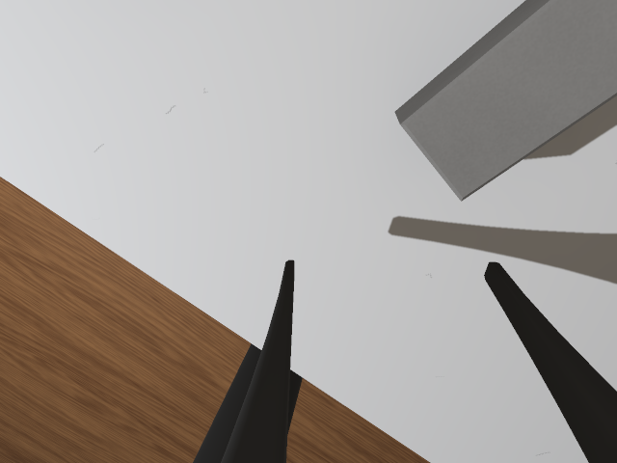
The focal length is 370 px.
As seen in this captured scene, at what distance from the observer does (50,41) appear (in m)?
0.150

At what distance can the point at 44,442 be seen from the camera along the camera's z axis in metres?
1.395

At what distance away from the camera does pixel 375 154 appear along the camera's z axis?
143mm

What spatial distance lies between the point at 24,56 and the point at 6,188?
107.2 cm

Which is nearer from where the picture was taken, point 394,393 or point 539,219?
point 539,219

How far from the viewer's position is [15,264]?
1075 mm

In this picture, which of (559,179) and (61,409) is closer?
(559,179)

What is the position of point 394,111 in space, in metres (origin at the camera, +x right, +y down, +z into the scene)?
(0.032, -0.045, 0.136)

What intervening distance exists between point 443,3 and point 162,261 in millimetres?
159

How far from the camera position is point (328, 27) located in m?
0.130

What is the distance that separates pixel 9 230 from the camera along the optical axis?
1.030 meters

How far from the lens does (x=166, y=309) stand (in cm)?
103.6

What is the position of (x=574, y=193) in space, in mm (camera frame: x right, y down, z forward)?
(98, -14, 136)

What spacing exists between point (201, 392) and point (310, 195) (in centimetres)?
115.7

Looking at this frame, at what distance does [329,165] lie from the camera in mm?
148

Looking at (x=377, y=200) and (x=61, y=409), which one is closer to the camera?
(x=377, y=200)

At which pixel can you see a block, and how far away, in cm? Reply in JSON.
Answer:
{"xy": [515, 90], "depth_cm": 8.9}

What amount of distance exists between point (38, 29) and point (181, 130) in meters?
0.069
